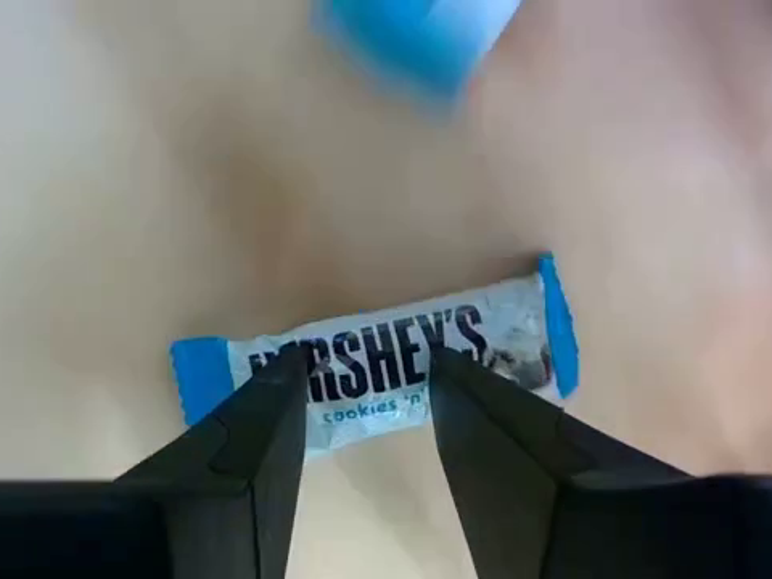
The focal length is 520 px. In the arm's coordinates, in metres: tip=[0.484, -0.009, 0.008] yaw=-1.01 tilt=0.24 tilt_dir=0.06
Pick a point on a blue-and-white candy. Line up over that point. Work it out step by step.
Blue-and-white candy: pixel (372, 369)
Spot straight below the gripper: (379, 372)
Error right in the picture ≈ -0.002 m
Error up in the picture ≈ 0.001 m
Picture right, in the arm's axes = (cos(yaw), sin(yaw)) = (cos(-1.01), sin(-1.01)) = (0.532, -0.847)
Picture up, in the arm's axes = (-sin(yaw), cos(yaw)) = (0.847, 0.532)
Move = error right * picture right + error up * picture up = -0.002 * (0.532, -0.847) + 0.001 * (0.847, 0.532) = (0.000, 0.002) m
Goal = tip + move = (0.484, -0.009) + (0.000, 0.002) = (0.484, -0.007) m
Length of the move = sqrt(0.000^2 + 0.002^2) = 0.002 m
Lined up to begin with (within 0.02 m)? 0.002 < 0.02, so yes
